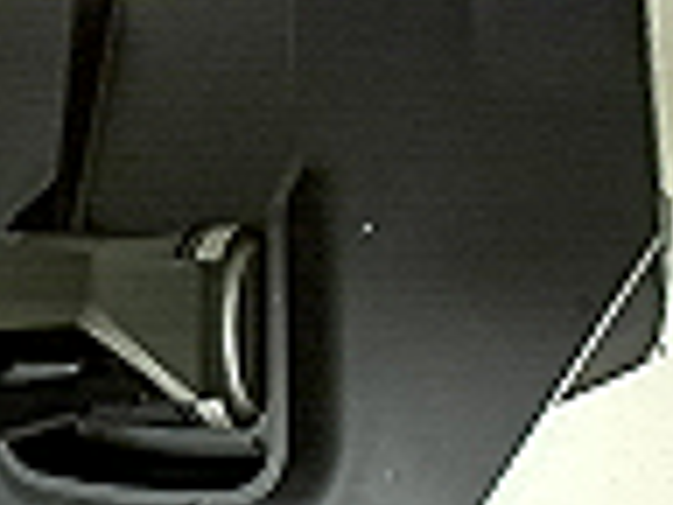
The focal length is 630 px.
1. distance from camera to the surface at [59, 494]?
around 0.420 meters
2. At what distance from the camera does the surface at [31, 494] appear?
around 0.428 meters
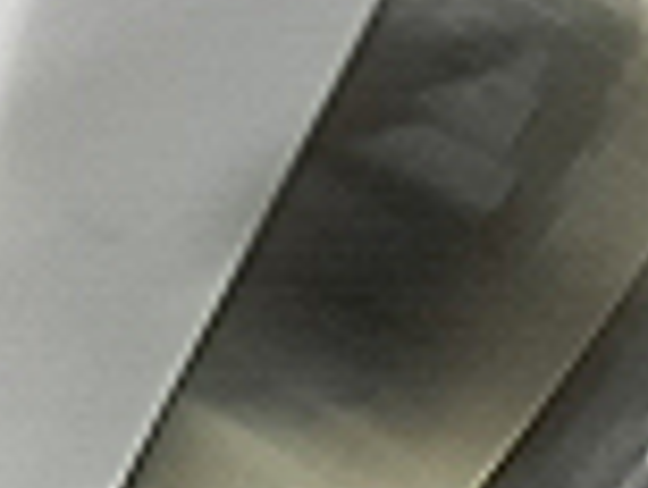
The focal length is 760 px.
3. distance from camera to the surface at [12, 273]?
around 0.094 meters
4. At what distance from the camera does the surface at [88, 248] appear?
around 0.094 meters
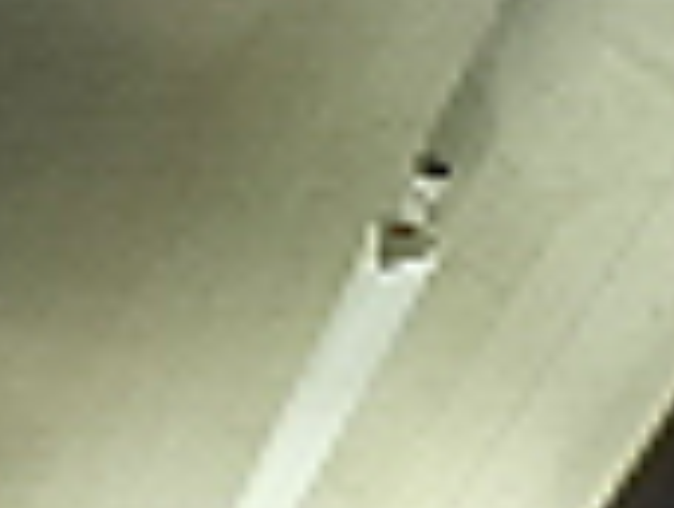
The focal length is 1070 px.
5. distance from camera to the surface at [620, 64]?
around 0.735 meters
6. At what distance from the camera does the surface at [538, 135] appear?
around 0.772 meters
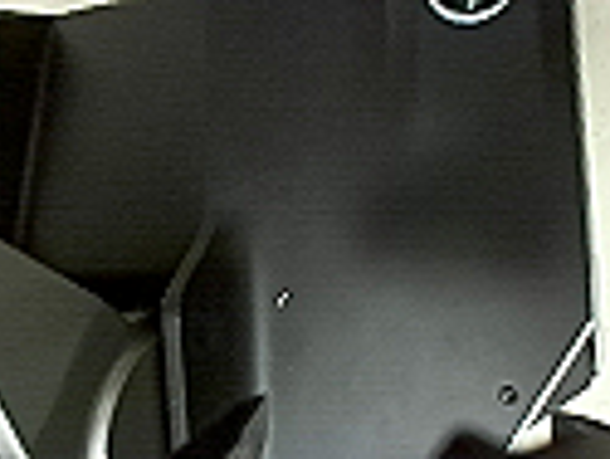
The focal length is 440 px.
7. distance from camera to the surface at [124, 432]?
around 0.222 meters
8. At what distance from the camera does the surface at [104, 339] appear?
around 0.232 meters
